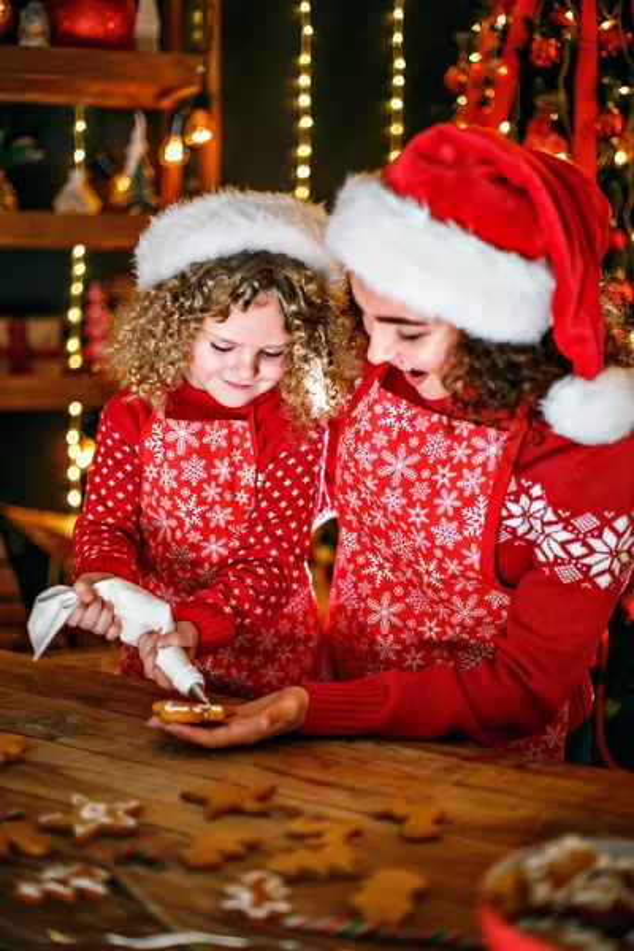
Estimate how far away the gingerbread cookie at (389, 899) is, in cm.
122.2
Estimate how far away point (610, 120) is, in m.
3.49
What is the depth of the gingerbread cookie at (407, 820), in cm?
140.9
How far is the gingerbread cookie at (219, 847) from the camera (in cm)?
132.2
